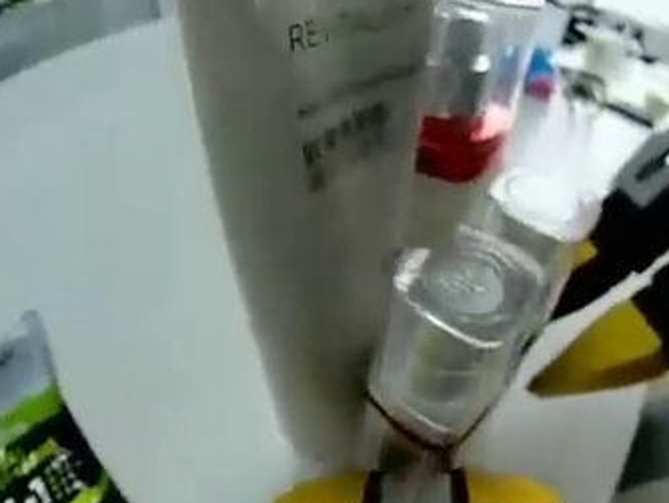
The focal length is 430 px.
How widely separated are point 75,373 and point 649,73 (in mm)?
1303

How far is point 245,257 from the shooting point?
0.238 ft

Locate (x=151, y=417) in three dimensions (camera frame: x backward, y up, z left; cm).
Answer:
(-17.5, -7.4, 8.8)

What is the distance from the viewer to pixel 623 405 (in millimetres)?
174

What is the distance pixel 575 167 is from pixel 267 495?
1.267 feet

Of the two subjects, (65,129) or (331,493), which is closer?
(331,493)

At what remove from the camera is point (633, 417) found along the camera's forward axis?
0.168 m

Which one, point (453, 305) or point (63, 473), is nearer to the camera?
point (453, 305)

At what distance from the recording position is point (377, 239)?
0.085 m

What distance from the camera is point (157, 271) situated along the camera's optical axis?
245 mm

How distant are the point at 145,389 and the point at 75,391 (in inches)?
1.68

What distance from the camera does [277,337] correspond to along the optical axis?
0.286ft

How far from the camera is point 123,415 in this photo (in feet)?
0.571

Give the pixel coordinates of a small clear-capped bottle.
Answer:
(449, 327)

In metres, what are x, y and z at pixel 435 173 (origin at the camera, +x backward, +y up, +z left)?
(-0.103, 0.020, -0.025)

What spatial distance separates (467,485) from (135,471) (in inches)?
5.65

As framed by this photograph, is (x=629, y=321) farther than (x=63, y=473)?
No

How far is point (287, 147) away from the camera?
58 millimetres

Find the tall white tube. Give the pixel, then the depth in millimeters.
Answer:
(301, 117), 57 millimeters
